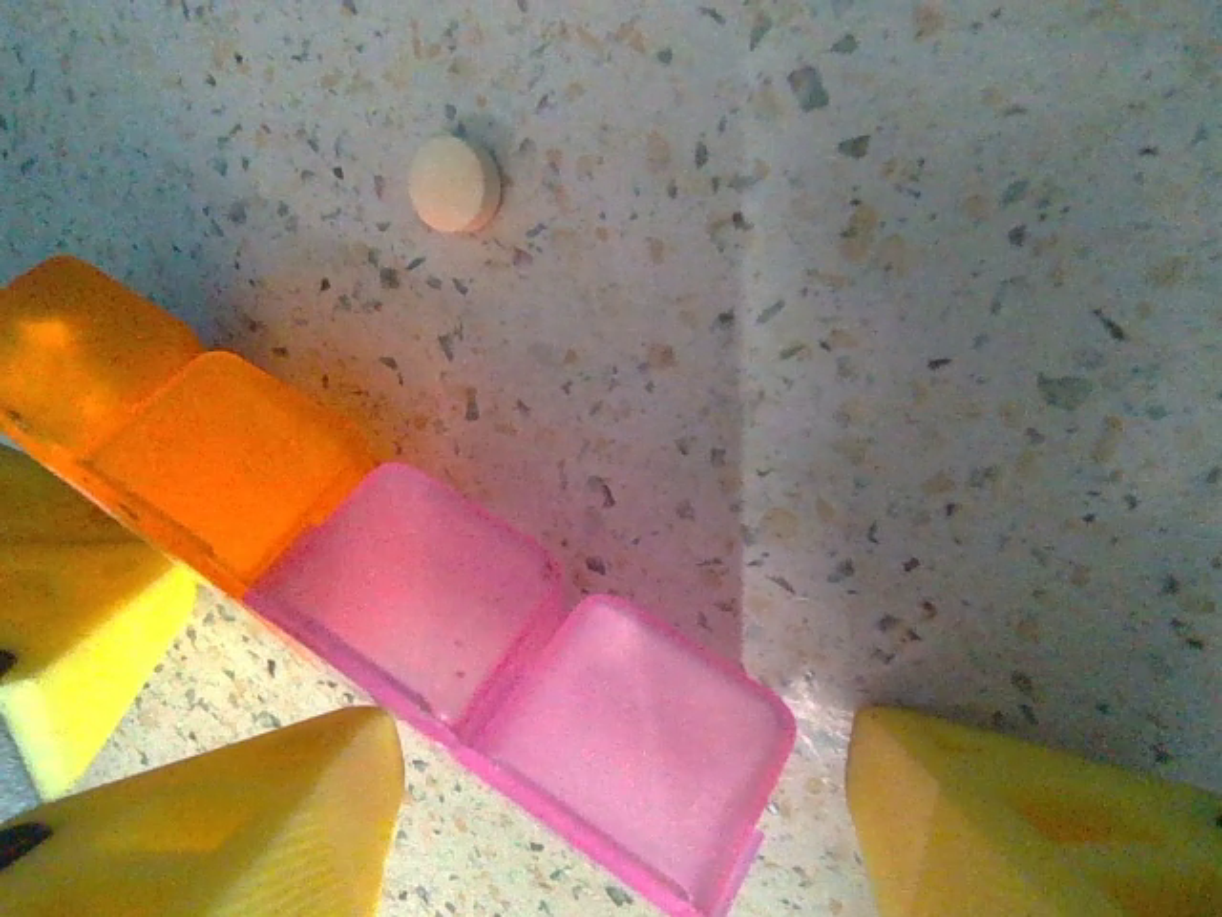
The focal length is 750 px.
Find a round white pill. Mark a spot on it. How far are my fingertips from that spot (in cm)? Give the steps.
Where the fingertips would meet: pixel (624, 743), depth ≈ 9.3 cm
Round white pill: pixel (455, 176), depth ≈ 9.0 cm
Ahead = object depth - fingertip depth = 9.0 - 9.3 = -0.3 cm
Right of the fingertips ≈ -2.1 cm
Down from the fingertips ≈ -7.0 cm
Total distance = sqrt(ahead^2 + right^2 + down^2) = sqrt((-0.3)^2 + (-2.1)^2 + (-7.0)^2) = 7.3 cm
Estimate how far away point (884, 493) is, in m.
0.084
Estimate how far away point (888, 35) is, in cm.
7.3
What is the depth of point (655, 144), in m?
0.084
